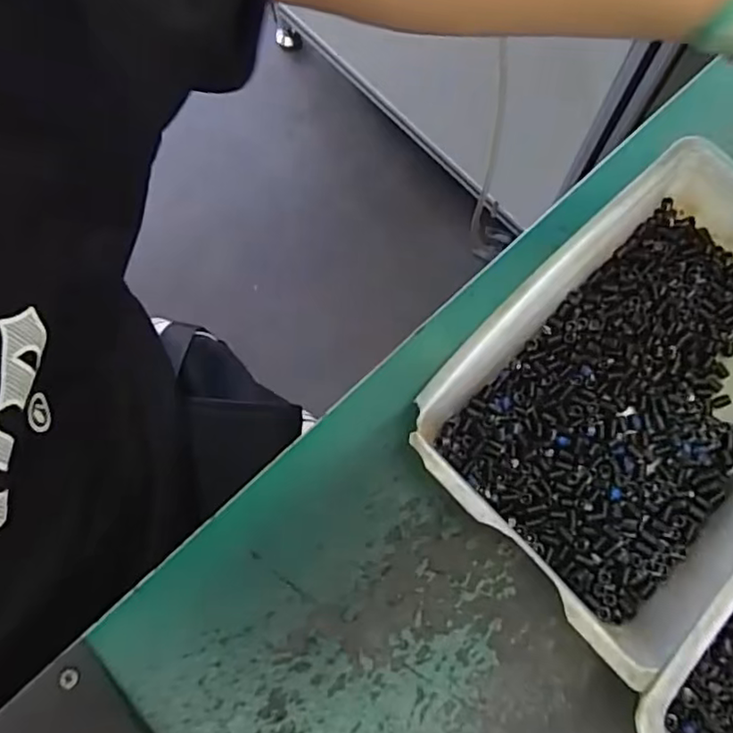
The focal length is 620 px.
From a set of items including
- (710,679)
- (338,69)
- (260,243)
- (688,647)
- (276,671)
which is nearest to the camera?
(688,647)

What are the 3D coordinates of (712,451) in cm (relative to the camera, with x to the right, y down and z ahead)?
(16.4, 4.0, 28.6)

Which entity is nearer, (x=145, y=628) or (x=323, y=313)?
(x=145, y=628)

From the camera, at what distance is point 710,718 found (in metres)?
0.25

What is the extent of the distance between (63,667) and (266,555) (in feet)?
0.32

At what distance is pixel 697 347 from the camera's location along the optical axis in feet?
0.98

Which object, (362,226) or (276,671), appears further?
(362,226)

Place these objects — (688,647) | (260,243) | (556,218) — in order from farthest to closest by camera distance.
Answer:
(260,243)
(556,218)
(688,647)

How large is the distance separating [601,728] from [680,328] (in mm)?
185

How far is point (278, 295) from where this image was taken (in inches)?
47.99

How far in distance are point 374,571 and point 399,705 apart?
56 millimetres

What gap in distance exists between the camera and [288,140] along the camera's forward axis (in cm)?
118.4

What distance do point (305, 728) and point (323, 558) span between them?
0.07m

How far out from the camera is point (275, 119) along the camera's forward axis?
117.1 cm

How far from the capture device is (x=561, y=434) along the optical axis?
292mm

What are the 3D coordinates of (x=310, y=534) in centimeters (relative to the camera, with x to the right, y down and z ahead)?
(-2.6, 7.9, 30.0)

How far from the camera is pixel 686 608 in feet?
0.79

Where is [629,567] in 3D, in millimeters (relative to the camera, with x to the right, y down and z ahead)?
(116, 88, 270)

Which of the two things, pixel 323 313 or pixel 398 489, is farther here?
pixel 323 313

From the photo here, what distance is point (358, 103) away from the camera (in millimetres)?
1120

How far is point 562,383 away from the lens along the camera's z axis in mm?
299

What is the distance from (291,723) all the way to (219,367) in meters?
0.26

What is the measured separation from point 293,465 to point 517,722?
151mm
